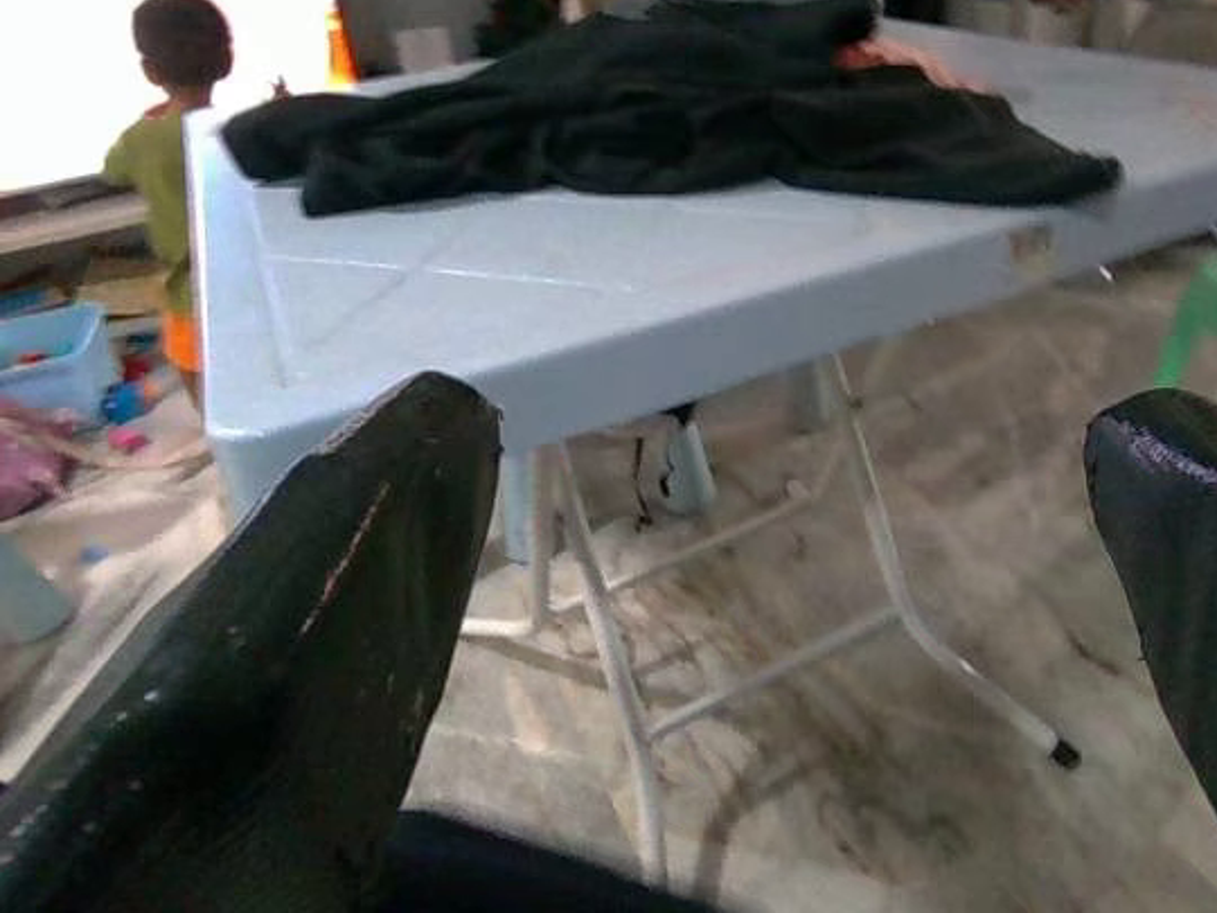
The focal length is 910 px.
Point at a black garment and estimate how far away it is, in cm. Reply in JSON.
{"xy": [654, 107], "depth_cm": 52.0}
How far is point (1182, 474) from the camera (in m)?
0.08
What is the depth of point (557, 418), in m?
0.35
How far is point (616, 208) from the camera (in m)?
0.50
